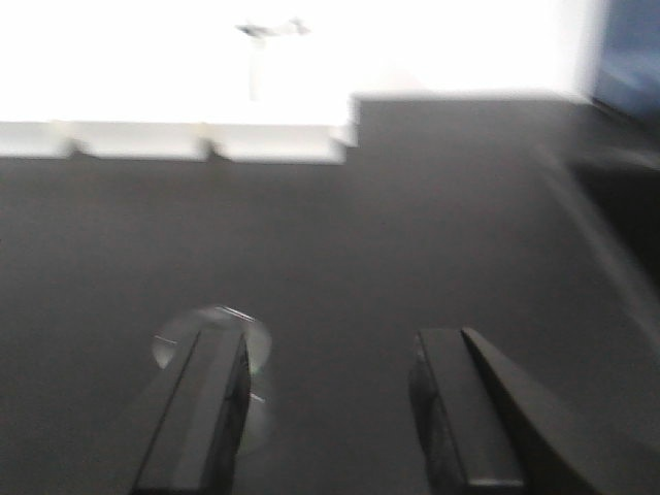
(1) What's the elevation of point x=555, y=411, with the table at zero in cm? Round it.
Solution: 18
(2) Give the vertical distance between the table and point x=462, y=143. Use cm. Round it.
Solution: 0
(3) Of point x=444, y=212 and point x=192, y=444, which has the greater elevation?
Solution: point x=192, y=444
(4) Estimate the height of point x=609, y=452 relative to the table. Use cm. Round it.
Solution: 19
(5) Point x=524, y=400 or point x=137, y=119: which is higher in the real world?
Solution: point x=524, y=400
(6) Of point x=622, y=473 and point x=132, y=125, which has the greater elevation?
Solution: point x=622, y=473
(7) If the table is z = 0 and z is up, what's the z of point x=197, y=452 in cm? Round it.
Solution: 18
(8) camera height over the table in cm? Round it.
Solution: 25
